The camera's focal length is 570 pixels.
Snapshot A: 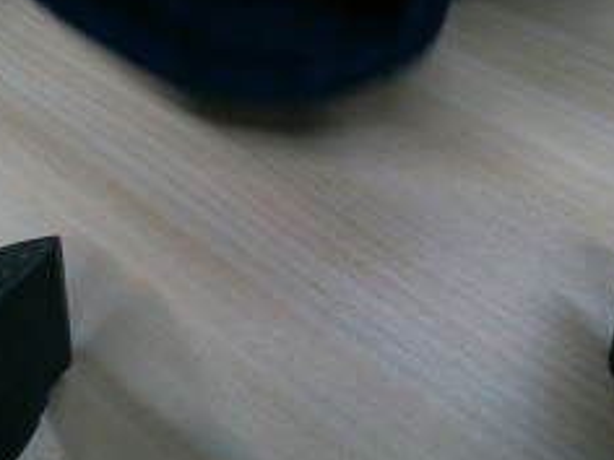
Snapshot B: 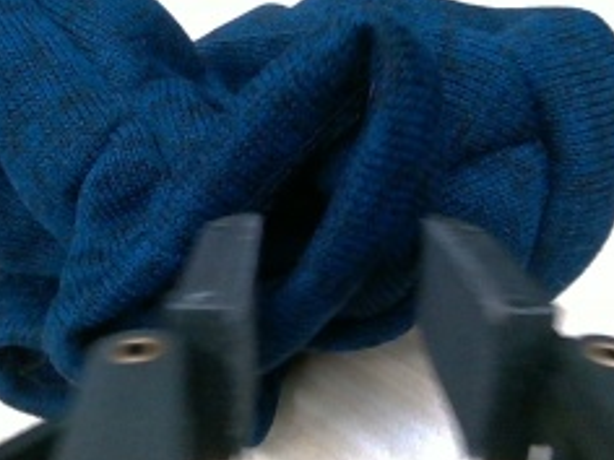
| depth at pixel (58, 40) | 110 mm |
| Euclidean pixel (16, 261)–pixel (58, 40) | 53 mm |
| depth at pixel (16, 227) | 127 mm |
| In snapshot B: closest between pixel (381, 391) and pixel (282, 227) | pixel (282, 227) |
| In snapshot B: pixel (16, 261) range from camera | 130 mm |
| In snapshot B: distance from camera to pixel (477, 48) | 103 mm |
